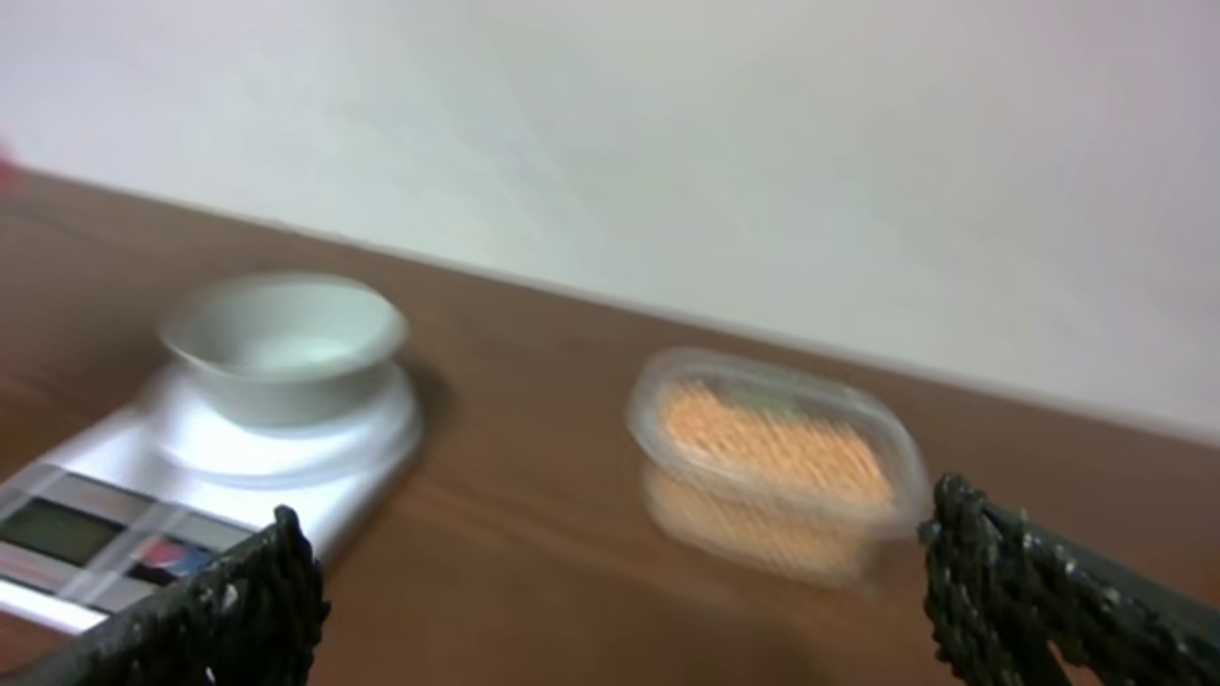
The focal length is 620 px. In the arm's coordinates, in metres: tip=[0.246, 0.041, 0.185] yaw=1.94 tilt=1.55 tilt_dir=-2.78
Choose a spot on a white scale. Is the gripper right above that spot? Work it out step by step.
White scale: at (166, 483)
Going straight down, the gripper lands: below the image
Gap right in the image: about -0.207 m
Gap up in the image: about 0.184 m
Image right, in the arm's axes = (cos(yaw), sin(yaw)) = (cos(1.94), sin(1.94)) = (-0.361, 0.933)
Image up, in the arm's axes = (-sin(yaw), cos(yaw)) = (-0.933, -0.361)
Move = gap right * image right + gap up * image up = -0.207 * (-0.361, 0.933) + 0.184 * (-0.933, -0.361) = (-0.097, -0.260) m
Goal = tip + move = (0.246, 0.041) + (-0.097, -0.260) = (0.149, -0.219) m
Distance to move = sqrt((-0.097)^2 + (-0.260)^2) = 0.278 m
Lined up (within 0.02 m)? 0.278 >= 0.02, so no
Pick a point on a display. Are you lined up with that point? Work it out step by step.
Display: at (52, 530)
Going straight down, the gripper lands: below the image
Gap right in the image: about -0.240 m
Gap up in the image: about 0.151 m
Image right, in the arm's axes = (cos(yaw), sin(yaw)) = (cos(1.94), sin(1.94)) = (-0.361, 0.933)
Image up, in the arm's axes = (-sin(yaw), cos(yaw)) = (-0.933, -0.361)
Move = gap right * image right + gap up * image up = -0.240 * (-0.361, 0.933) + 0.151 * (-0.933, -0.361) = (-0.054, -0.278) m
Goal = tip + move = (0.246, 0.041) + (-0.054, -0.278) = (0.192, -0.237) m
Distance to move = sqrt((-0.054)^2 + (-0.278)^2) = 0.283 m
Lined up (within 0.02 m)? 0.283 >= 0.02, so no
